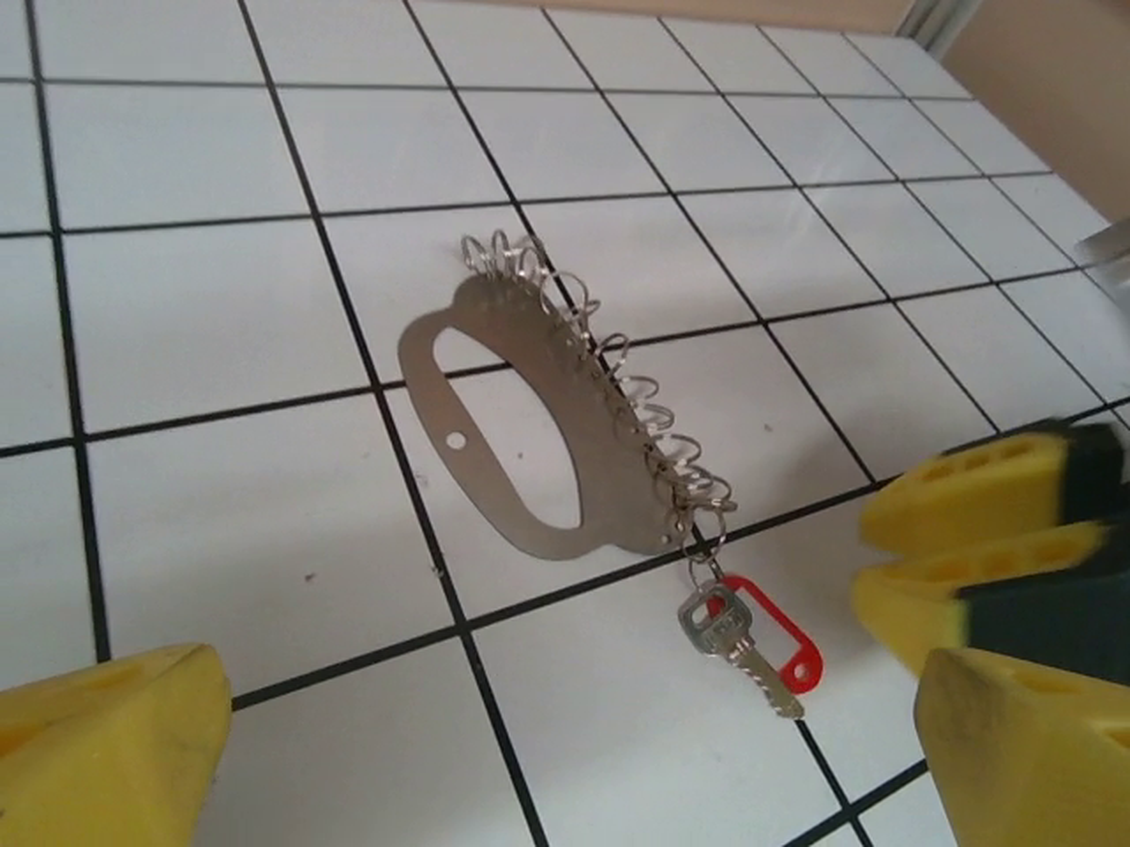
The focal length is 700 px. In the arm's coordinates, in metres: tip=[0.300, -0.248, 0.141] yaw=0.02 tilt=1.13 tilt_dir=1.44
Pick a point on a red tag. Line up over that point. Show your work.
Red tag: pixel (802, 671)
Where the gripper would land: (429, 821)
Error right in the picture ≈ 0.128 m
Error up in the picture ≈ 0.053 m
Picture right, in the arm's axes = (cos(yaw), sin(yaw)) = (cos(0.02), sin(0.02)) = (1.000, 0.020)
Picture up, in the arm's axes = (-sin(yaw), cos(yaw)) = (-0.020, 1.000)
Move = error right * picture right + error up * picture up = 0.128 * (1.000, 0.020) + 0.053 * (-0.020, 1.000) = (0.127, 0.056) m
Target = tip + move = (0.300, -0.248) + (0.127, 0.056) = (0.427, -0.192) m
Distance to move = sqrt(0.127^2 + 0.056^2) = 0.139 m
Already lined up (within 0.02 m)? 0.139 >= 0.02, so no
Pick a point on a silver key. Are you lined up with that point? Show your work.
Silver key: pixel (719, 634)
Where the gripper would land: (429, 821)
Error right in the picture ≈ 0.096 m
Error up in the picture ≈ 0.064 m
Picture right, in the arm's axes = (cos(yaw), sin(yaw)) = (cos(0.02), sin(0.02)) = (1.000, 0.020)
Picture up, in the arm's axes = (-sin(yaw), cos(yaw)) = (-0.020, 1.000)
Move = error right * picture right + error up * picture up = 0.096 * (1.000, 0.020) + 0.064 * (-0.020, 1.000) = (0.095, 0.066) m
Target = tip + move = (0.300, -0.248) + (0.095, 0.066) = (0.395, -0.182) m
Distance to move = sqrt(0.095^2 + 0.066^2) = 0.116 m
Lined up (within 0.02 m)? 0.116 >= 0.02, so no
